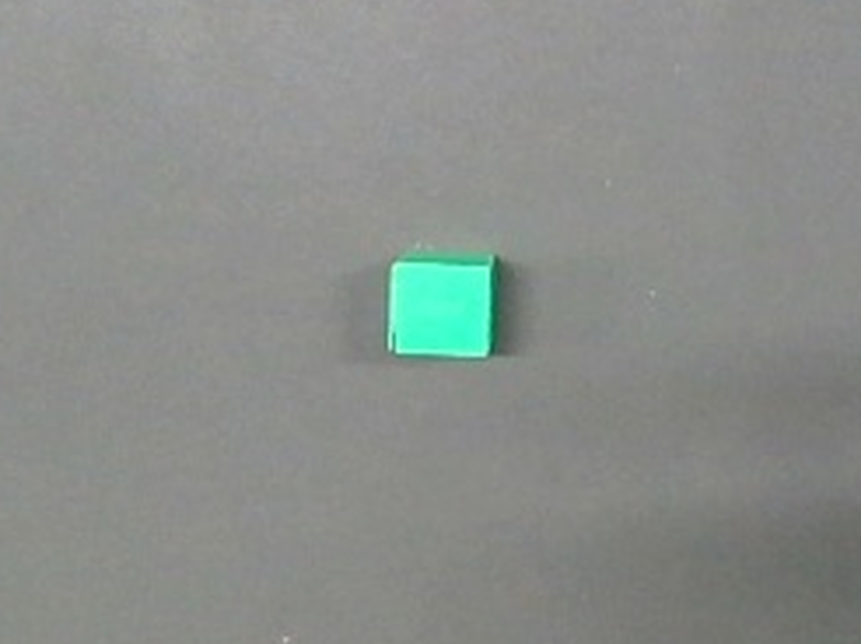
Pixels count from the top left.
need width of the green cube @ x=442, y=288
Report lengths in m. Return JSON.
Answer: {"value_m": 0.040}
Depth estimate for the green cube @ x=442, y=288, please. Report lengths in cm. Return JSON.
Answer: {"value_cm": 53.2}
